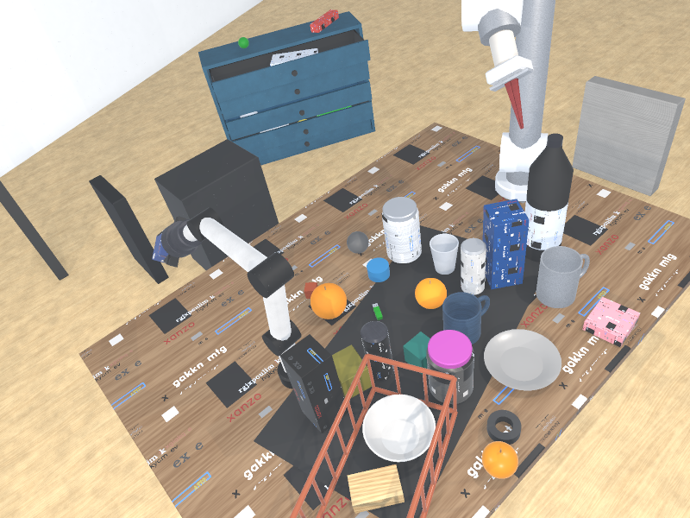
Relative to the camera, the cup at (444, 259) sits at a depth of 1.233m.
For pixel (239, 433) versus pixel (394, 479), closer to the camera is pixel (394, 479).
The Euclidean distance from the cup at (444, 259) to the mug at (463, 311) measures 0.138m.
